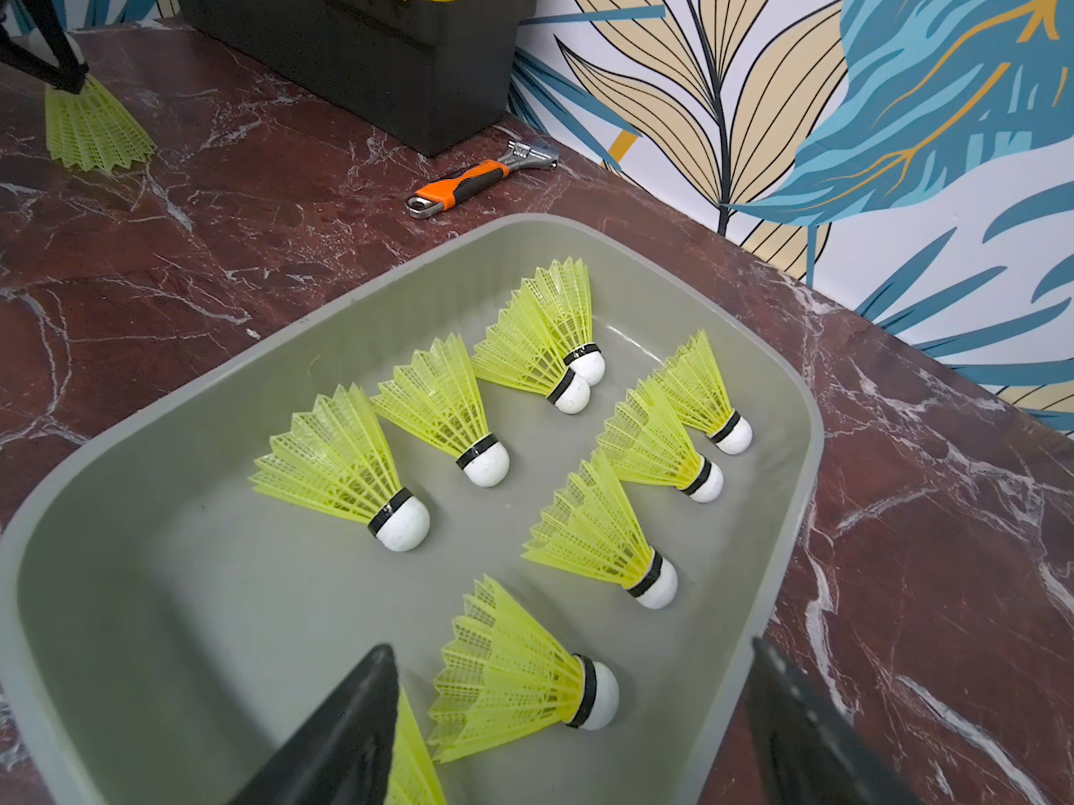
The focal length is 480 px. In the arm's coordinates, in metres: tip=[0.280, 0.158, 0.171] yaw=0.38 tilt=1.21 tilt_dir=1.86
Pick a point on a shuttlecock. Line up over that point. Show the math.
Shuttlecock: at (513, 686)
Spot straight below the gripper: (484, 770)
Offset right in the image ≈ 0.004 m
Offset up in the image ≈ 0.021 m
Image right, in the arm's axes = (cos(yaw), sin(yaw)) = (cos(0.38), sin(0.38)) = (0.929, 0.371)
Image up, in the arm's axes = (-sin(yaw), cos(yaw)) = (-0.371, 0.929)
Move = offset right * image right + offset up * image up = 0.004 * (0.929, 0.371) + 0.021 * (-0.371, 0.929) = (-0.004, 0.021) m
New position = tip + move = (0.280, 0.158) + (-0.004, 0.021) = (0.276, 0.179) m
Distance to move = sqrt((-0.004)^2 + 0.021^2) = 0.021 m
Lined up to begin with (within 0.02 m)? 0.021 >= 0.02, so no
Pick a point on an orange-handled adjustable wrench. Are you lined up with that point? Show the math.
Orange-handled adjustable wrench: at (437, 197)
Spot straight below the gripper: (484, 770)
Offset right in the image ≈ -0.094 m
Offset up in the image ≈ 0.379 m
Image right, in the arm's axes = (cos(yaw), sin(yaw)) = (cos(0.38), sin(0.38)) = (0.929, 0.371)
Image up, in the arm's axes = (-sin(yaw), cos(yaw)) = (-0.371, 0.929)
Move = offset right * image right + offset up * image up = -0.094 * (0.929, 0.371) + 0.379 * (-0.371, 0.929) = (-0.228, 0.317) m
New position = tip + move = (0.280, 0.158) + (-0.228, 0.317) = (0.052, 0.475) m
Distance to move = sqrt((-0.228)^2 + 0.317^2) = 0.390 m
Lined up (within 0.02 m)? 0.390 >= 0.02, so no
